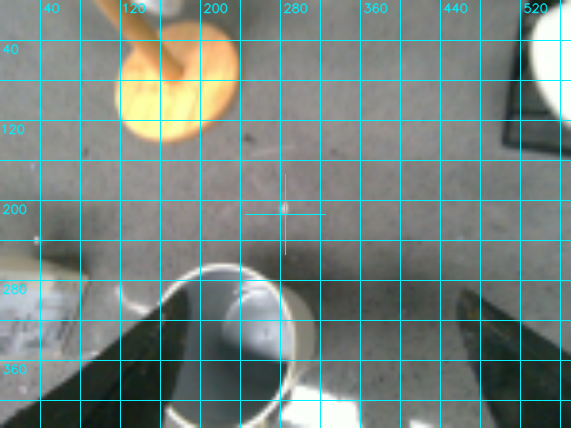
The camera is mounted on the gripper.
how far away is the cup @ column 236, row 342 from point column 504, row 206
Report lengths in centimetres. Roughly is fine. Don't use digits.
twenty-two centimetres
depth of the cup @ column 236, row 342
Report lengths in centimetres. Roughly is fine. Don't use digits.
twenty-six centimetres
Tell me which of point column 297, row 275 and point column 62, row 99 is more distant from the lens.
point column 62, row 99
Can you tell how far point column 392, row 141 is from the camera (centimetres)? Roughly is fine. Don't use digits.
twenty-nine centimetres
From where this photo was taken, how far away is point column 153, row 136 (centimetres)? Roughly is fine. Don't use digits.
thirty-three centimetres
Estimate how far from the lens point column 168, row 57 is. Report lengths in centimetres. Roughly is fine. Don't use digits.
thirty-two centimetres
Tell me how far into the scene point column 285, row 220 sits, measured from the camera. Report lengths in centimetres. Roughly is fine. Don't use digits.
twenty-nine centimetres
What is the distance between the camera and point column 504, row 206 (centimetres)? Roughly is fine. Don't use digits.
twenty-six centimetres
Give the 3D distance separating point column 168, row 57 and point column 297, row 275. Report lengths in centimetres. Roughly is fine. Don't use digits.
twenty-three centimetres
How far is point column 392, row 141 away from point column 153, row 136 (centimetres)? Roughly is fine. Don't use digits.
twenty-one centimetres
